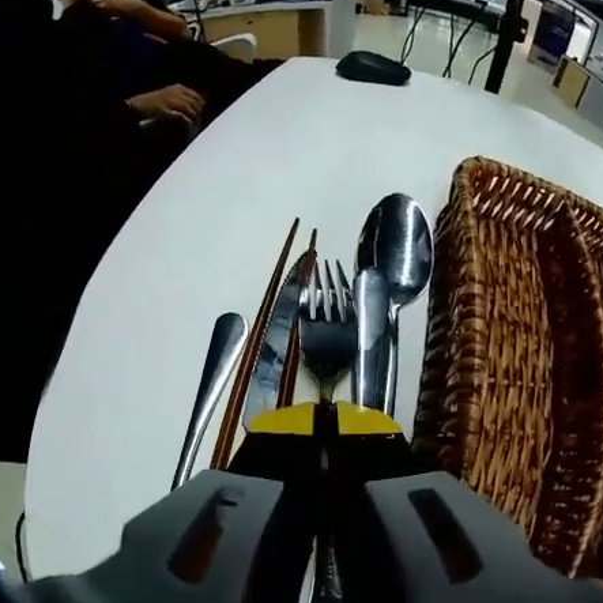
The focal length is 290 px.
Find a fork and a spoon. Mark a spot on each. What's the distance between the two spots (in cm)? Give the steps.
Fork: pixel (327, 321), depth ≈ 13.8 cm
Spoon: pixel (394, 247), depth ≈ 14.9 cm
Offset across the image ≈ 5.2 cm
Depth offset = 14.9 - 13.8 = 1.1 cm
Straight-line distance = sqrt(offset across the image^2 + depth offset^2) = sqrt(5.2^2 + 1.1^2) = 5.3 cm
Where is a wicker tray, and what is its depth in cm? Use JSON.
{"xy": [527, 346], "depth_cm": 12.9}
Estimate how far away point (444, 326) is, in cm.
11.8
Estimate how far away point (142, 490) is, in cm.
9.4
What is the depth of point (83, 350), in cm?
13.2
